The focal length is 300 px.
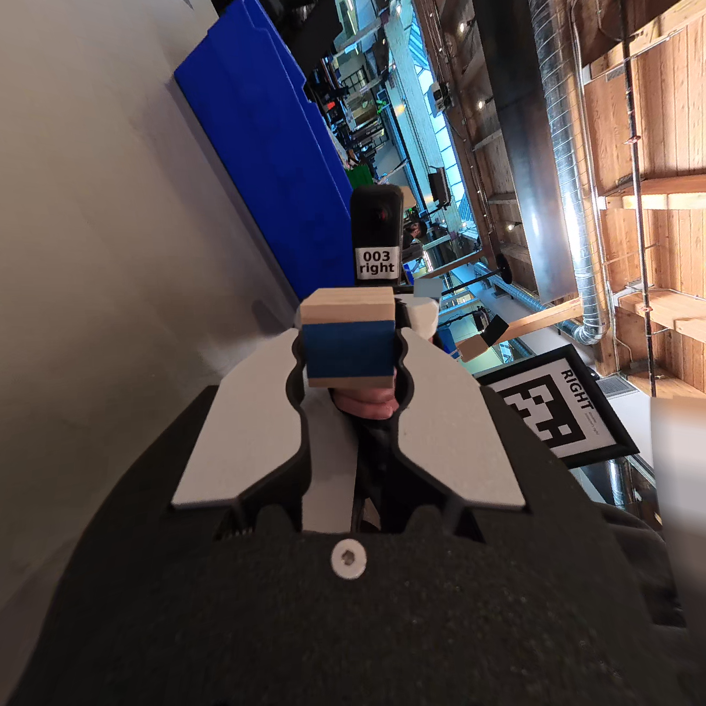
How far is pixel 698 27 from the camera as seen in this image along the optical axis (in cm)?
221.4

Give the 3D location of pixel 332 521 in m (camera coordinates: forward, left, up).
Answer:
(0.262, 0.018, -0.149)

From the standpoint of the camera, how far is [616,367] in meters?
4.011

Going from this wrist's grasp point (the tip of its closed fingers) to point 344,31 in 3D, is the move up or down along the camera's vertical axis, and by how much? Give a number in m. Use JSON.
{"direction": "up", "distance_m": 5.238}

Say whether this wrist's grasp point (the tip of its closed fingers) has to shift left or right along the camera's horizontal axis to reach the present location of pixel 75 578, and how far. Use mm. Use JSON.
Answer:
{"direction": "left", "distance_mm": 46}

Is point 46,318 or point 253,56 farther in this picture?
point 253,56

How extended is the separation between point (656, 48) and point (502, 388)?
391.8cm

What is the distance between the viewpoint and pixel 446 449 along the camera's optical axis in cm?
7.2

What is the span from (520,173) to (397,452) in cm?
464.1

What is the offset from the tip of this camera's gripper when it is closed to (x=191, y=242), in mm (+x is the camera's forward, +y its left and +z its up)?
(81, 121, 74)

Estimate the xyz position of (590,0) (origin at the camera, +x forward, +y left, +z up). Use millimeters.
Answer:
(2717, -2177, 3232)

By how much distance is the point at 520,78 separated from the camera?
10.209 ft

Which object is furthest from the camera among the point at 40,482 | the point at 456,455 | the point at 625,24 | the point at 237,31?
the point at 625,24

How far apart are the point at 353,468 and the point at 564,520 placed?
308 millimetres

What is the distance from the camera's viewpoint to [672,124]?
8.721 feet

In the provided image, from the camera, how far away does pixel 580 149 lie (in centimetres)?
296.3

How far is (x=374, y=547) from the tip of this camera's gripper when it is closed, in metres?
0.102

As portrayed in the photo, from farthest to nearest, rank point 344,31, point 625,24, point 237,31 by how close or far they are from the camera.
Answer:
point 344,31 > point 625,24 > point 237,31

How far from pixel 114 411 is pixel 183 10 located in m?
0.527

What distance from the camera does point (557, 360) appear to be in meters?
0.687

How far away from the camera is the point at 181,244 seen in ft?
0.698

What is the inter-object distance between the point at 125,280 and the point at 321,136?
1.407 feet

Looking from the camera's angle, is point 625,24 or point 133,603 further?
point 625,24

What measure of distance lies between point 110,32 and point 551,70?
4.015 metres

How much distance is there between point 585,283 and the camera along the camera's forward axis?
11.662 feet

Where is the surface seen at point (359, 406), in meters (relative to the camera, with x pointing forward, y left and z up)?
(0.247, -0.006, -0.045)

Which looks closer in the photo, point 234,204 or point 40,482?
point 40,482
